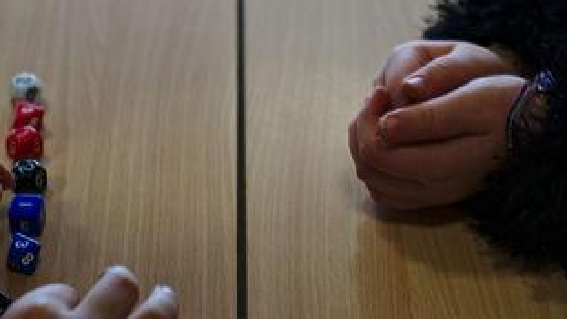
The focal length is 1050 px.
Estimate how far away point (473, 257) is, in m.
0.58
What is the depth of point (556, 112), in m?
0.57
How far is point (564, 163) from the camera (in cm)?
56.8
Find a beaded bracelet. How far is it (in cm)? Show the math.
Location: (524, 101)
Opposite edges: (505, 144), (546, 70)
Size in the image = √((546 − 505)² + (144 − 70)²) = 85 px
Real size ≈ 4.8 cm
Depth = focal length × real size ÷ size in the image = 1050 × 4.8 ÷ 85 = 59.3 cm
